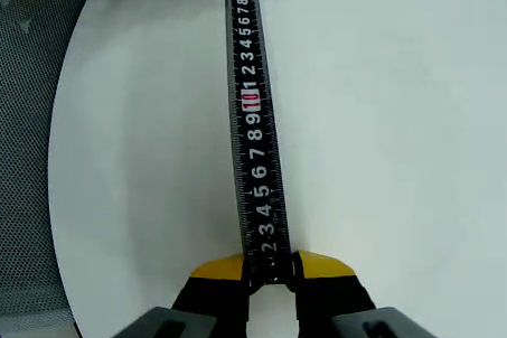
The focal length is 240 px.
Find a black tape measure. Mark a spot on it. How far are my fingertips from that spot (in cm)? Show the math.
Where the fingertips would meet: pixel (281, 251), depth: about 12.5 cm
Black tape measure: pixel (257, 170), depth: about 11.3 cm
Ahead = object depth - fingertip depth = 11.3 - 12.5 = -1.2 cm
Right of the fingertips: about -1.2 cm
Down from the fingertips: about -4.8 cm
Distance = sqrt(ahead^2 + right^2 + down^2) = sqrt((-1.2)^2 + (-1.2)^2 + (-4.8)^2) = 5.1 cm
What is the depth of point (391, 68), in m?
0.14
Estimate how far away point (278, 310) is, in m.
0.12
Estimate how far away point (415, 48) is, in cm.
14.4
